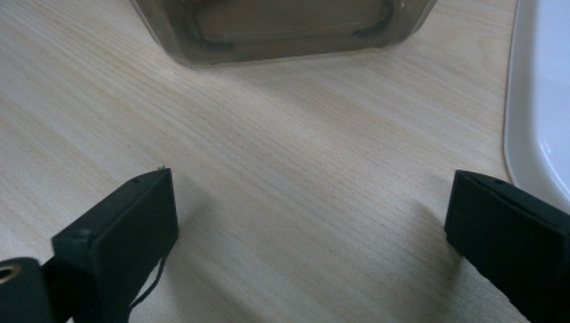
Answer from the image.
how far away is the surface at [405, 187] from the camera in this shot -> 4.2 in
How do the surface at [421, 220] and the surface at [124, 279] compare, which is closer to the camera? -> the surface at [124, 279]
3 in — is the surface at [187, 102] closer than that to the camera? Yes or no? -> no
